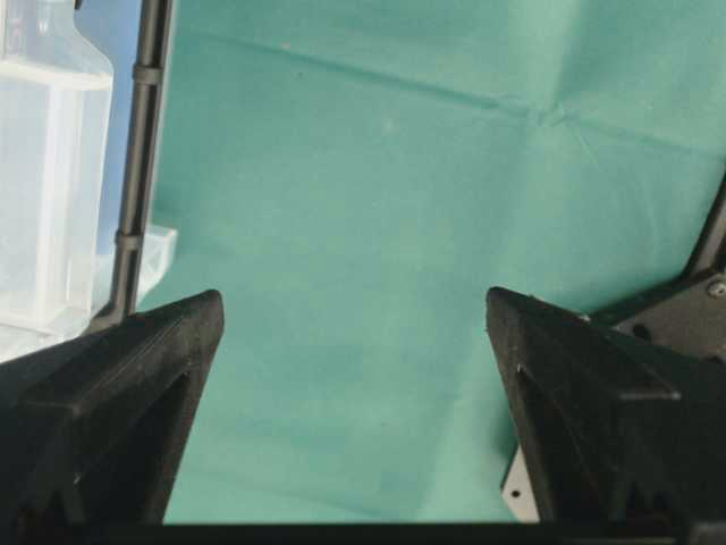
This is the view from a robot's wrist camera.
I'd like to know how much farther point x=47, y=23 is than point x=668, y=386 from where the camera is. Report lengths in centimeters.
8.9

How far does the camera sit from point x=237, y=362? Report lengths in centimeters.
39.6

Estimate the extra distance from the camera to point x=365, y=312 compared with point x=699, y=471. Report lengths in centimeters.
30.1

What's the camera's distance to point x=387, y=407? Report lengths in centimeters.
39.9

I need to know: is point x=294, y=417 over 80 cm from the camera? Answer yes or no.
No

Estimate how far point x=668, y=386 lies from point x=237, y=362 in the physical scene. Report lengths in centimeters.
32.0

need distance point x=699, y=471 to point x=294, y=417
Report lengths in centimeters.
33.9

